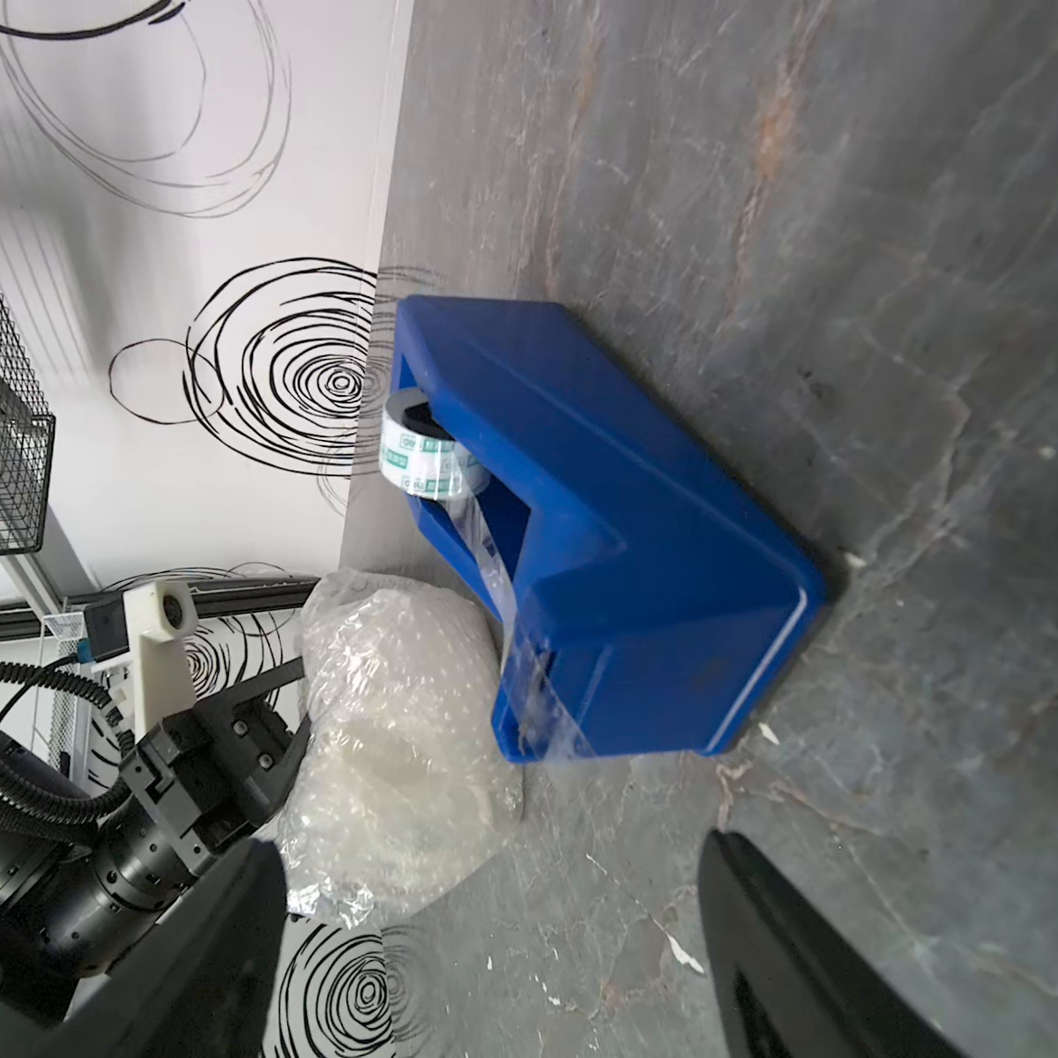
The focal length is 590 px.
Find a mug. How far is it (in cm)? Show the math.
Location: (383, 761)
Opposite edges: (310, 743), (510, 764)
Size in pixels = √((510 - 310)² + (764 - 743)²) = 201 px
Actual size ≈ 9.3 cm
Depth = focal length · actual size / size in pixels = 590 · 9.3 / 201 = 27.3 cm
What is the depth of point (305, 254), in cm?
57.0
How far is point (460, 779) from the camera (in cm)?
27.6
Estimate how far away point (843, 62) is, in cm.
12.0
